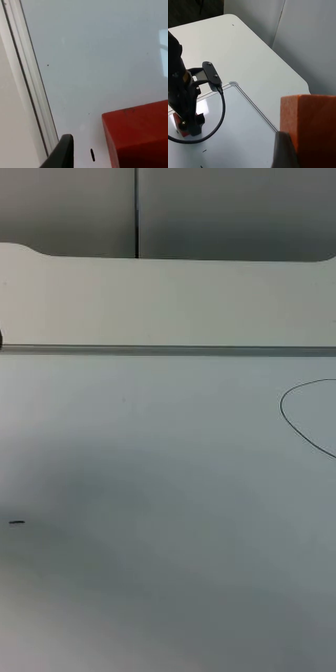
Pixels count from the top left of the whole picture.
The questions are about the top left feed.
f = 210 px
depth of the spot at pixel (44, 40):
15.4 cm
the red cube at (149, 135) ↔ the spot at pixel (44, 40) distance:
9.5 cm
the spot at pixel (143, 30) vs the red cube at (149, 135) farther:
the spot at pixel (143, 30)
